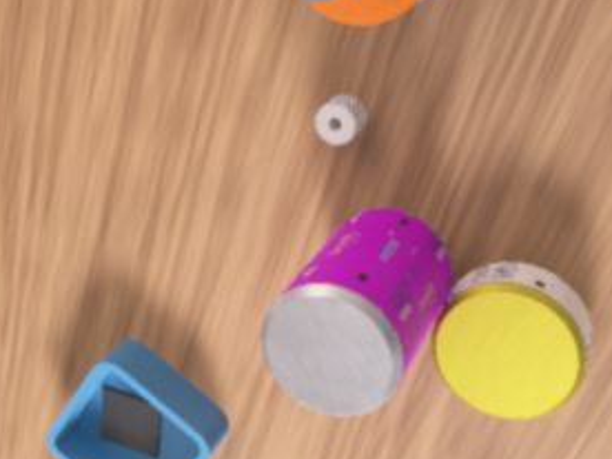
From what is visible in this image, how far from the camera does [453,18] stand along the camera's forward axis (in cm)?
50.1

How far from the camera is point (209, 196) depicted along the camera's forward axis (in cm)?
59.5

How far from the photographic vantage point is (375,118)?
0.537 m

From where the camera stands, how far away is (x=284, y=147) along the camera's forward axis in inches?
22.20

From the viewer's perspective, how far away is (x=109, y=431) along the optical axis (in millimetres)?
694

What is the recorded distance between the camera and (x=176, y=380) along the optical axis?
2.140 ft

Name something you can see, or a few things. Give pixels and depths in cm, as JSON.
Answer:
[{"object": "tile", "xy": [131, 422], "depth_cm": 68.3}, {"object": "can", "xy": [358, 313], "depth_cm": 45.8}, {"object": "gear", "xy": [340, 120], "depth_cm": 52.4}]
